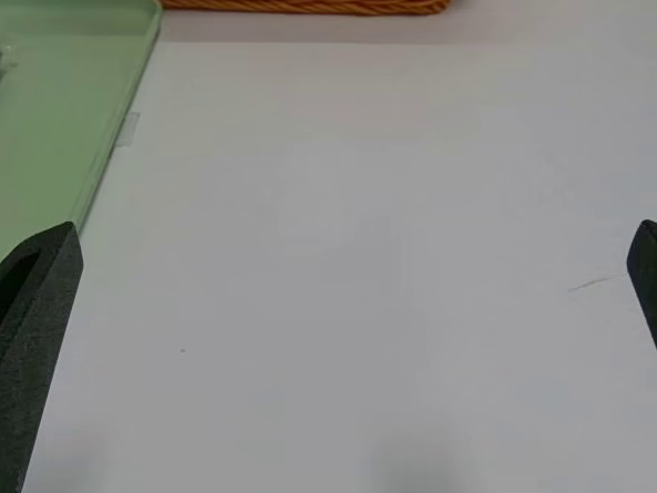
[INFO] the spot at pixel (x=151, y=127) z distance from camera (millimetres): 348
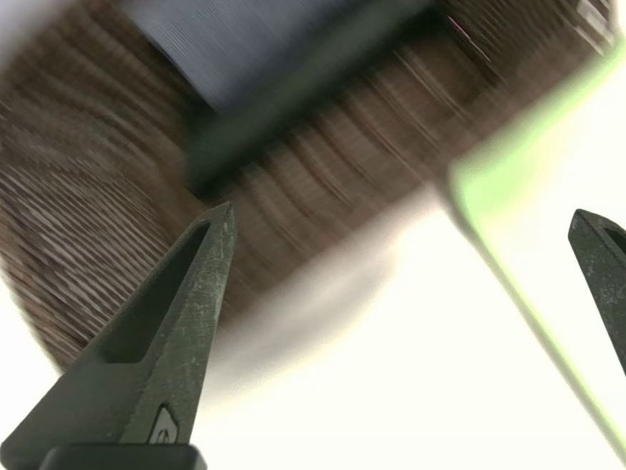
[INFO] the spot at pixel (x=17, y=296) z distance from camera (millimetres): 251
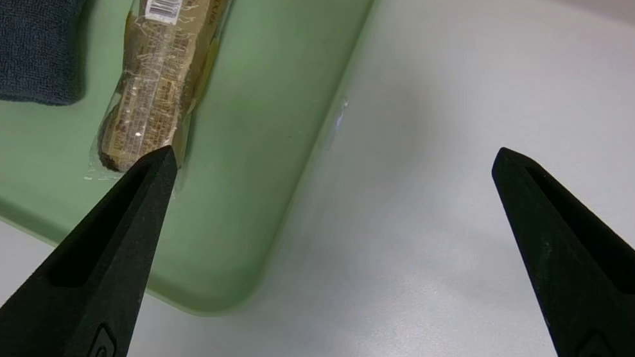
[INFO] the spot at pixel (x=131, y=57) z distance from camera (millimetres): 206
